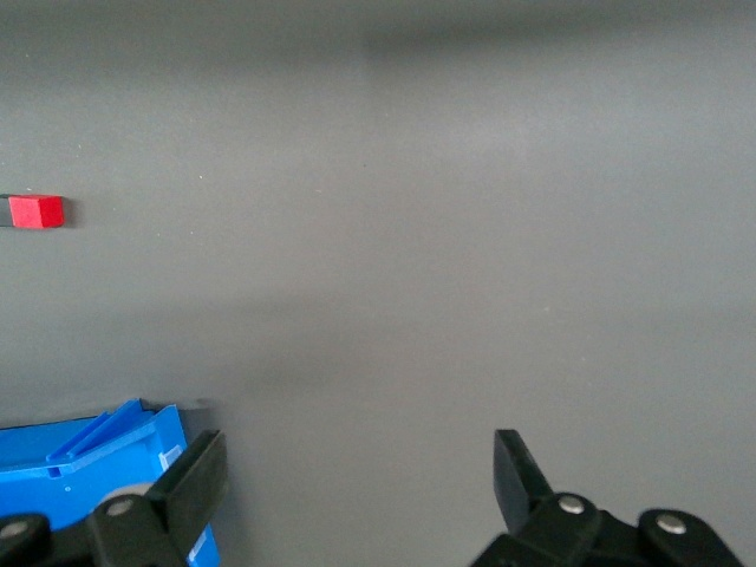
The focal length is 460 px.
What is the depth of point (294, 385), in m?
0.610
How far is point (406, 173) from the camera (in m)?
0.539
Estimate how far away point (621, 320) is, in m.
0.578
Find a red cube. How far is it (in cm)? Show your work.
Location: (36, 213)
Edges: (36, 195), (36, 228)
Span in the image = 228 - 195 = 33 px
Physical span ≈ 3.9 cm
Distance = focal length · physical span / span in the image = 460 · 3.9 / 33 = 54.4 cm
